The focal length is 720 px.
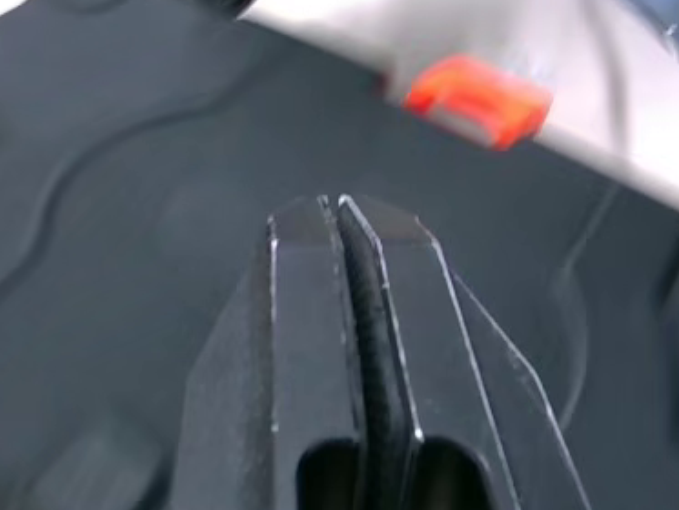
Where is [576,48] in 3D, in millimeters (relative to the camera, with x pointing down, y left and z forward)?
(-87, -99, 303)

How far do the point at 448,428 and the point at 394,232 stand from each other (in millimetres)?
26

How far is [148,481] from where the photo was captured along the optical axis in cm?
11.1

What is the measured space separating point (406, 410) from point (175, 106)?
0.125 metres

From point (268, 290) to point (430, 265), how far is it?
0.66 inches

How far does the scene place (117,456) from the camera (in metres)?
0.113

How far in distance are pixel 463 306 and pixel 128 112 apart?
0.392 ft

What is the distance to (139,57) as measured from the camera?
0.179 meters

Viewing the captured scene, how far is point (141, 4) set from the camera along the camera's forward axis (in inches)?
7.72

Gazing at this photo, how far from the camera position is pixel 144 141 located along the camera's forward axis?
0.158m

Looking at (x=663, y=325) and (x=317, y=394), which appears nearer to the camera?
(x=317, y=394)

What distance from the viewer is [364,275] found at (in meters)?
0.073

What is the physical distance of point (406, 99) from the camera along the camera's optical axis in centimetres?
19.1

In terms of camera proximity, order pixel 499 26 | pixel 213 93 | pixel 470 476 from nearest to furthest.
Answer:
pixel 470 476 < pixel 213 93 < pixel 499 26

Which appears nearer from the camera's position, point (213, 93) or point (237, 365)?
point (237, 365)

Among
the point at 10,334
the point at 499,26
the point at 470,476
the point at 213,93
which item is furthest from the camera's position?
the point at 499,26

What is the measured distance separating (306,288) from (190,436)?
1.8 centimetres

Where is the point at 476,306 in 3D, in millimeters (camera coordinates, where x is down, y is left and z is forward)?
(5, -13, 70)

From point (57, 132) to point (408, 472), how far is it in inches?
5.16

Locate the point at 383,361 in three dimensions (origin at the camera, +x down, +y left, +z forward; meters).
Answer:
(0.009, -0.004, 0.064)

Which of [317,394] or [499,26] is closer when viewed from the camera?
[317,394]

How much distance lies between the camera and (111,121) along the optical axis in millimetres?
162

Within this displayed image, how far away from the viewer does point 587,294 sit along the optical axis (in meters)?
0.137
